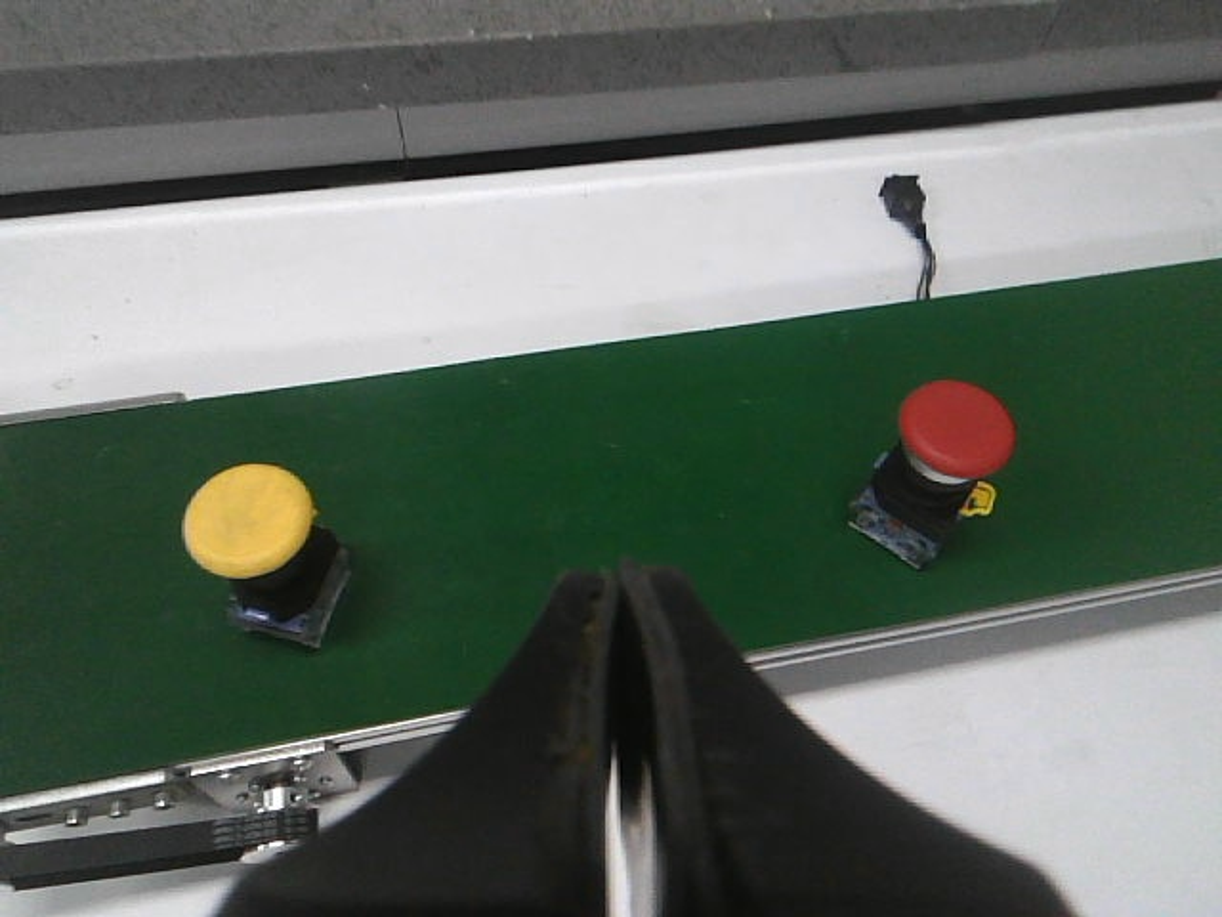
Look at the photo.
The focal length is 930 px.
If a reach ended at the red button located at column 957, row 428 instead of the yellow button located at column 249, row 520, which way must the arm go to fix it, right or left? left
If the arm must grab whichever item is horizontally nearer the left edge of the image, which does it take, the red button located at column 957, row 428 or the yellow button located at column 249, row 520? the yellow button
